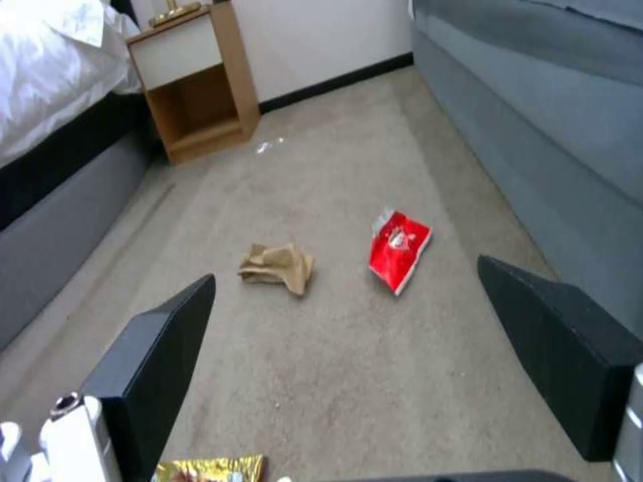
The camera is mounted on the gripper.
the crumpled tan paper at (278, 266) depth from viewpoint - 0.691 m
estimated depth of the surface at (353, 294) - 0.634 m
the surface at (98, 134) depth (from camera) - 1.270 m
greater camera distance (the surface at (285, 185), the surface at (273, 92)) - the surface at (273, 92)
